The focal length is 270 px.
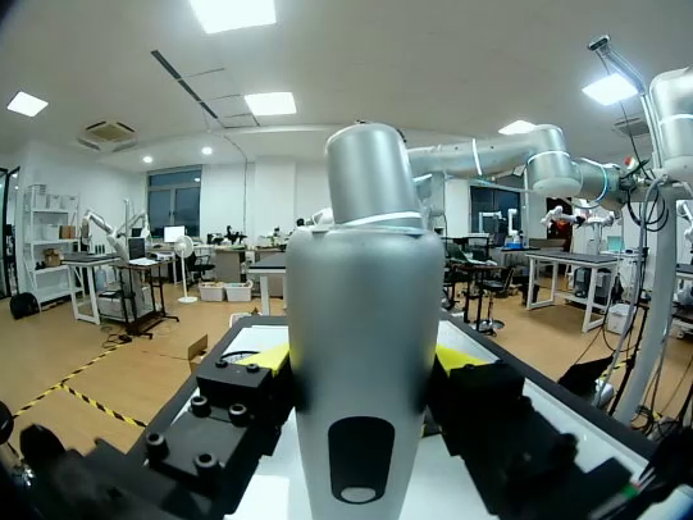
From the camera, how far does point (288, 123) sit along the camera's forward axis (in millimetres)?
3604

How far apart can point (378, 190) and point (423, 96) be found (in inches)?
126.20

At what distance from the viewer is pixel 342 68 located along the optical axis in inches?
85.79

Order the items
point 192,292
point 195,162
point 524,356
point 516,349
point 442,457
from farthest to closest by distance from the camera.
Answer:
point 195,162 → point 192,292 → point 516,349 → point 524,356 → point 442,457

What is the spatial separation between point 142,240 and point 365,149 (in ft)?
9.770

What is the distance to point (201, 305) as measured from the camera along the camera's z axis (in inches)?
134.89

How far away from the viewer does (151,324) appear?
7.854ft

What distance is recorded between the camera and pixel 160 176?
4.987 meters

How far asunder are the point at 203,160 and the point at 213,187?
0.624 m

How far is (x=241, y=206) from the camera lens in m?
5.128

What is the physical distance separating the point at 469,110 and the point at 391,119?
1144 mm

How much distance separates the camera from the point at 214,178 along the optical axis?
5048 mm

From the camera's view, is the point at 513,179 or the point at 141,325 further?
the point at 513,179

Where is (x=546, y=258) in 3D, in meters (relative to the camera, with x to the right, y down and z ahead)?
(2.292, 0.005, 2.508)

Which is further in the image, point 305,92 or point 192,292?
point 192,292

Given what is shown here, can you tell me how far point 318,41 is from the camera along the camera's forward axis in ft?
5.618

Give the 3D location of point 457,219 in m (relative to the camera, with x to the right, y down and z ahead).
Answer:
(2.322, -0.836, 5.284)
